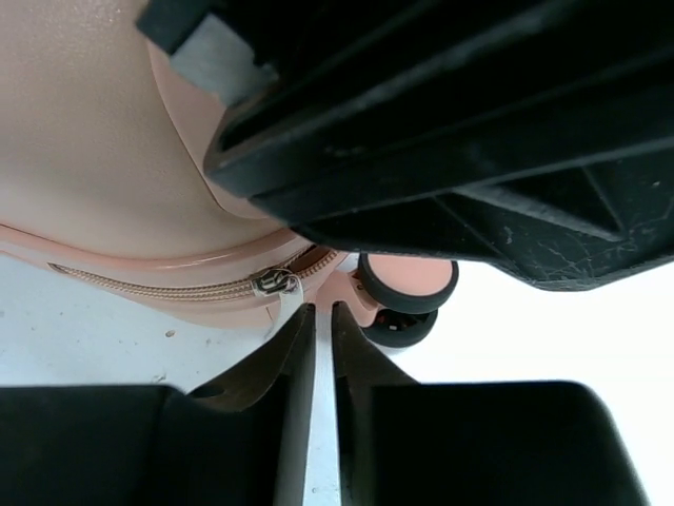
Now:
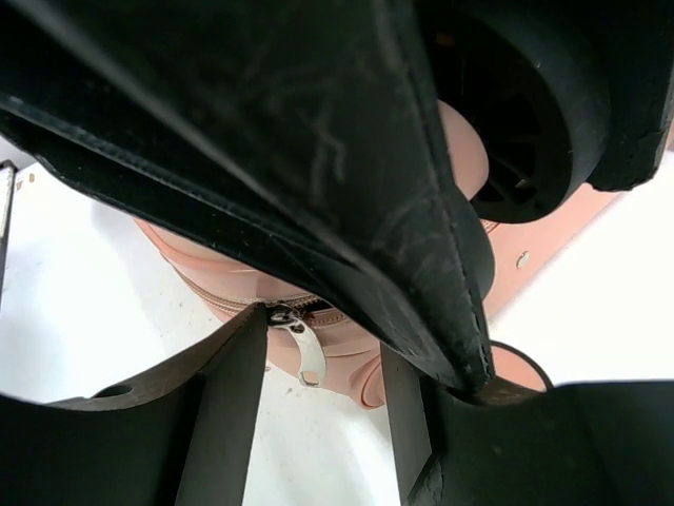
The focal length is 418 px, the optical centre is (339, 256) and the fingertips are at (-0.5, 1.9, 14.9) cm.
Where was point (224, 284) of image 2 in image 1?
[228, 270]
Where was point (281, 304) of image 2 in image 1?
[272, 270]
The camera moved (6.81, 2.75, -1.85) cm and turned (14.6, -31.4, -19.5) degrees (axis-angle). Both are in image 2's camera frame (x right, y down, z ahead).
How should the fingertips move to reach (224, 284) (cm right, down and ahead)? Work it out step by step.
Same point in image 1: (228, 270)
Lens distortion: small
Without the rotation = (228, 270) rotated by (-14.6, 31.4, 19.5) degrees = (442, 381)
Shift in x = 442 - 224 = 218 px
Pixels from centre = 442 - 339 = 103 px
Depth = (focal length * move right - pixels from centre * move ahead) / shift = (418 * 6.81 - 103 * (-1.85)) / 218 = (2846.58 - (-190.55)) / 218 = 3037.13 / 218 = 13.9 cm
Right of the camera = (x - centre x) * depth / focal length = (224 - 339) * 13.9 / 418 = -3.8 cm
Down from the camera = (y - centre y) * depth / focal length = (284 - 256) * 13.9 / 418 = 0.9 cm
From the fingertips = (right, down, depth) - fingertips = (-3.8, 0.9, 13.9) - (-0.5, 1.9, 14.9) = (-3.3, -1.0, -1.0) cm
Is that point where the fingertips would close? maybe
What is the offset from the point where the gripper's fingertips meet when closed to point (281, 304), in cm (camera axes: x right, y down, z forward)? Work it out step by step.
Same point in image 1: (272, 270)
Lens distortion: small
Without the rotation = (272, 270) rotated by (-14.6, 31.4, 19.5) degrees = (488, 401)
Shift in x = 488 - 281 = 207 px
Pixels from centre = 488 - 339 = 149 px
Depth = (focal length * move right - pixels from centre * move ahead) / shift = (418 * 6.81 - 149 * (-1.85)) / 207 = (2846.58 - (-275.65)) / 207 = 3122.23 / 207 = 15.1 cm
Right of the camera = (x - centre x) * depth / focal length = (281 - 339) * 15.1 / 418 = -2.1 cm
Down from the camera = (y - centre y) * depth / focal length = (304 - 256) * 15.1 / 418 = 1.7 cm
From the fingertips = (right, down, depth) - fingertips = (-2.1, 1.7, 15.1) - (-0.5, 1.9, 14.9) = (-1.6, -0.2, 0.2) cm
Is that point where the fingertips would close? yes
